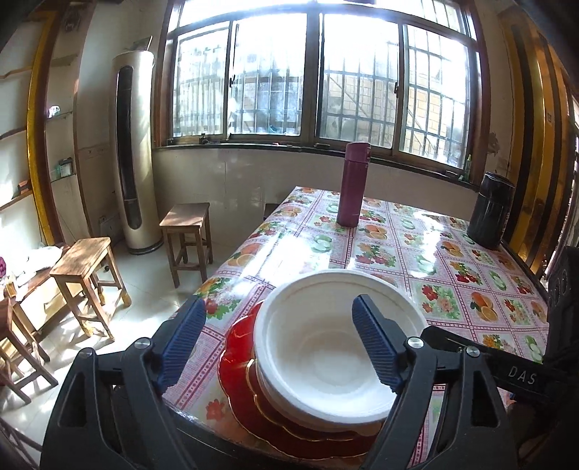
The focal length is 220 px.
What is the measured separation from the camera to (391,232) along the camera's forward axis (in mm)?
548

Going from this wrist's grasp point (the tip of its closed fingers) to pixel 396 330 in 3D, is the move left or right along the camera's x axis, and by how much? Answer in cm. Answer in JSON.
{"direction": "right", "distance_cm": 5.1}

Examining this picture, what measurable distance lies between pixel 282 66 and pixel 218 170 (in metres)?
0.94

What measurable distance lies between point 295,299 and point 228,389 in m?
0.10

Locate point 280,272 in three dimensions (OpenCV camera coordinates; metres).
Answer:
(0.005, 0.058, 0.370)

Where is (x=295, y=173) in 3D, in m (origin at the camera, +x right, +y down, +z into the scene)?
(0.113, -0.429, 1.462)

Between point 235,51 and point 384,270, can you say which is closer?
point 384,270

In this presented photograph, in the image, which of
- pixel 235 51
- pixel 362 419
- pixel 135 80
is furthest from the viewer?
pixel 235 51

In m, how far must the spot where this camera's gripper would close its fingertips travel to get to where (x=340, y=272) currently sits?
0.09

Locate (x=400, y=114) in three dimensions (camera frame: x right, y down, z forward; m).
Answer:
(0.821, -0.829, 1.168)

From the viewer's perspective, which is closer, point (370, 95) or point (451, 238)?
point (451, 238)

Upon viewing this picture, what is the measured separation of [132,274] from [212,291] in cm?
150.3

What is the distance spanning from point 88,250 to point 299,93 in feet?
5.41

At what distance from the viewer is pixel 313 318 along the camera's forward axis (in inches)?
7.79

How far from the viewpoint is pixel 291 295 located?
7.50 inches

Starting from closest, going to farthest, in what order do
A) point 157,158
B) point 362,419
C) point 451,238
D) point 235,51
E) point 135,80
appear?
point 362,419 → point 451,238 → point 135,80 → point 235,51 → point 157,158

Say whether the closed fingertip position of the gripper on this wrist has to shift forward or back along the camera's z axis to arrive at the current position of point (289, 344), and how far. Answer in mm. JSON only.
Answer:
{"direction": "forward", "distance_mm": 51}

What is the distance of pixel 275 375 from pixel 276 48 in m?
1.84

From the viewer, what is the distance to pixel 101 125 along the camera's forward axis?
1216 mm

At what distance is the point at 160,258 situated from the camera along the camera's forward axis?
5.298 ft

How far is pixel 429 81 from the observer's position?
41.95 inches

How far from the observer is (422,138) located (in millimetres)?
1290

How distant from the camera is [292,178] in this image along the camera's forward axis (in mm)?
1480

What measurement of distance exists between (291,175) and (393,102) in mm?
963

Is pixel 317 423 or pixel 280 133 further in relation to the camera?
pixel 280 133

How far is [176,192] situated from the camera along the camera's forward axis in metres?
1.77

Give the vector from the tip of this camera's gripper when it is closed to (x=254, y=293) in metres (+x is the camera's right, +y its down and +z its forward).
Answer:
(-0.034, 0.047, 0.186)
